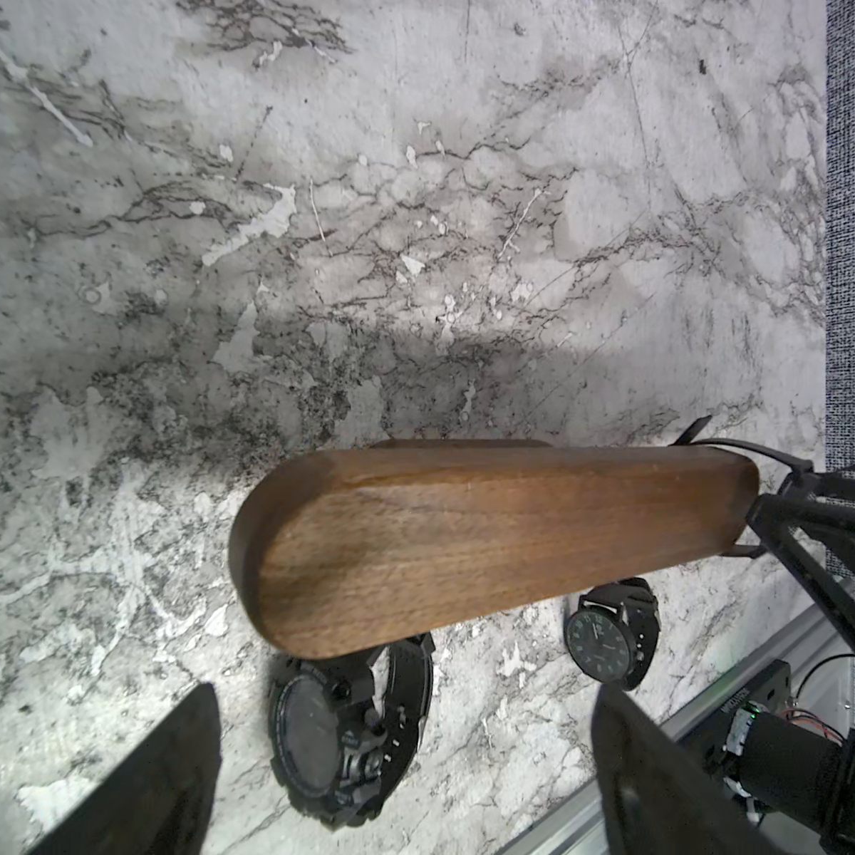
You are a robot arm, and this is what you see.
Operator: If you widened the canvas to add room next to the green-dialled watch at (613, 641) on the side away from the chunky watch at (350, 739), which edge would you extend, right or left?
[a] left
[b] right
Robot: b
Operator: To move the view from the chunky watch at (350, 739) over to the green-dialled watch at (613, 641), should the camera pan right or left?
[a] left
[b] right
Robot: b
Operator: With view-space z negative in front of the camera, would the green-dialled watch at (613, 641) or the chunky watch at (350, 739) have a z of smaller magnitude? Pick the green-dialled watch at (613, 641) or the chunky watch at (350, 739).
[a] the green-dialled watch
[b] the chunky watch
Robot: b
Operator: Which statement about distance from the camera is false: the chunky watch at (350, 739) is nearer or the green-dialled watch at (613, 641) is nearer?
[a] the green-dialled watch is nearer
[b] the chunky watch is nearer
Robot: a
